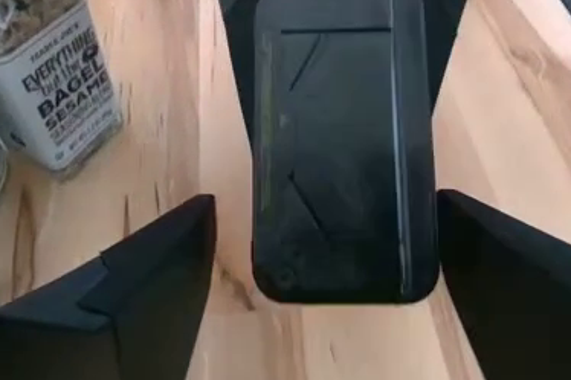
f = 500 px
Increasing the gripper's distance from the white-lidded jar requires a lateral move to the right.
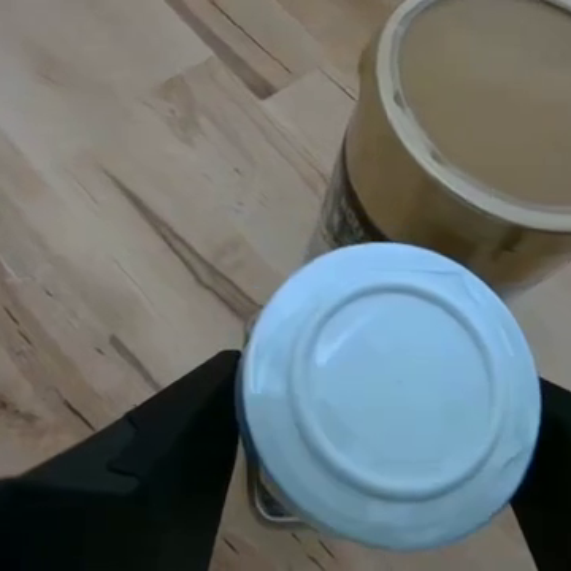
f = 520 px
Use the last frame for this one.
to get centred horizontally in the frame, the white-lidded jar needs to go left.
